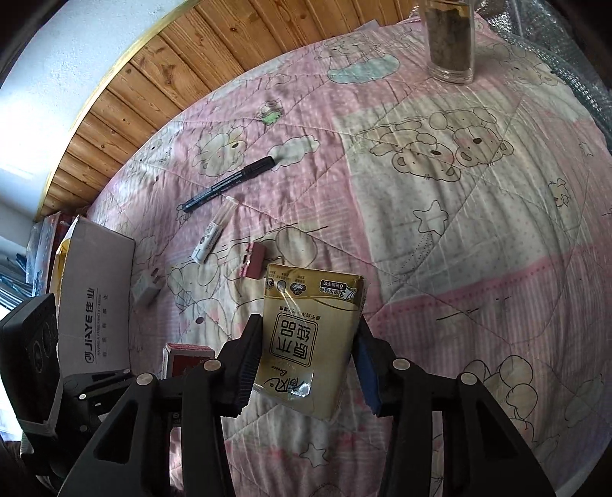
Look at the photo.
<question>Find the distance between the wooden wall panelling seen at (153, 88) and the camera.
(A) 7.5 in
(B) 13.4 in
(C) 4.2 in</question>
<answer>(B)</answer>
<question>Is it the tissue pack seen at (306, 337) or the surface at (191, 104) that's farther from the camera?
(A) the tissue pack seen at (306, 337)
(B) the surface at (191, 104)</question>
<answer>(B)</answer>
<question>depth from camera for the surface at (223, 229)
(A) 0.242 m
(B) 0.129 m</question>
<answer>(A)</answer>
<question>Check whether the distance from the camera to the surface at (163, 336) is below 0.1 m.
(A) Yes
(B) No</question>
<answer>(B)</answer>
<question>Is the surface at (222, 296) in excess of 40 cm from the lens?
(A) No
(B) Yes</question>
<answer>(A)</answer>
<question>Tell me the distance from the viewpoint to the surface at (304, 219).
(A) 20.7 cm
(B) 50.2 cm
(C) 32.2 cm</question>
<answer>(A)</answer>
